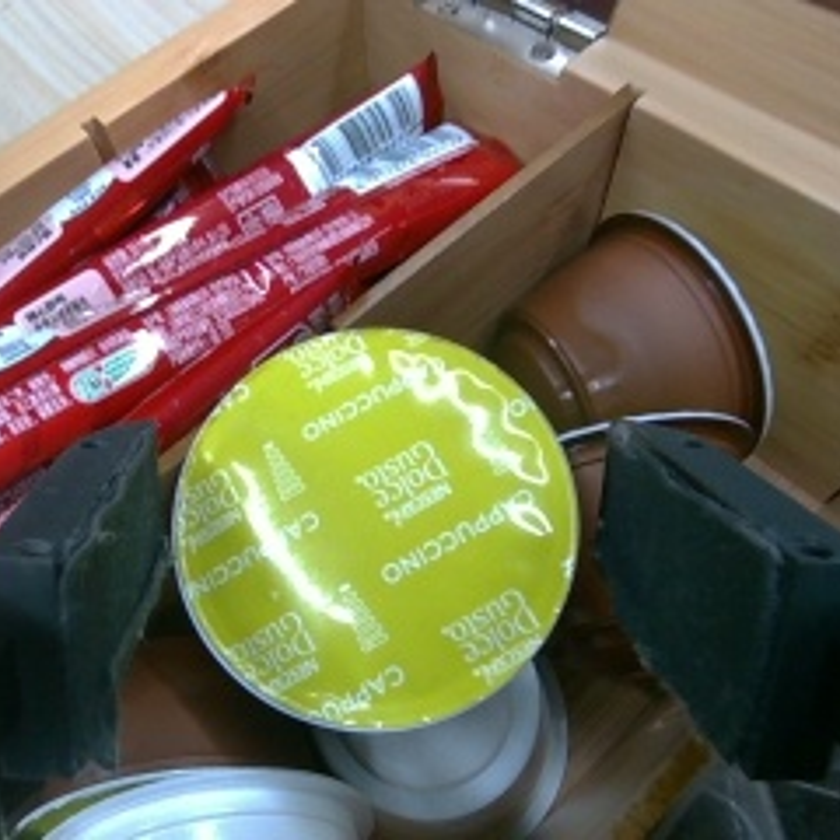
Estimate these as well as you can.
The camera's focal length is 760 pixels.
[INFO] the yellow-green capsule located at (x=379, y=526)–the brown capsule located at (x=642, y=330) distance: 64 mm
[INFO] grip width for the yellow-green capsule located at (x=379, y=526): 47 mm
[INFO] more distant of the yellow-green capsule located at (x=379, y=526) / the brown capsule located at (x=642, y=330): The brown capsule
